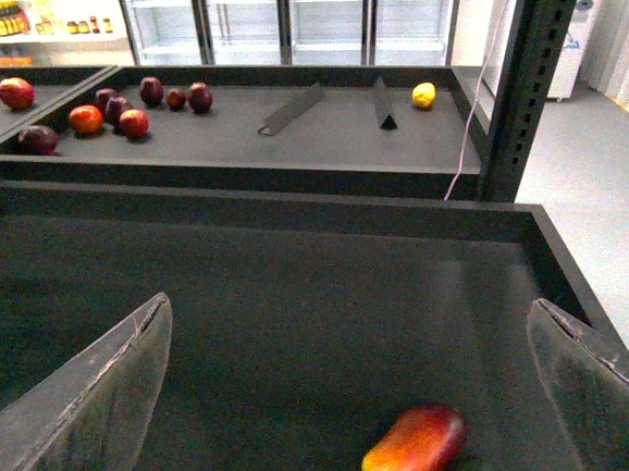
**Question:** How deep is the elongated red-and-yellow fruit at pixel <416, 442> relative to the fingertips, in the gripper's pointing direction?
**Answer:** About 0.185 meters.

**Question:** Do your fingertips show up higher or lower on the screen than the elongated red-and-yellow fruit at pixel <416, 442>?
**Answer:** Higher.

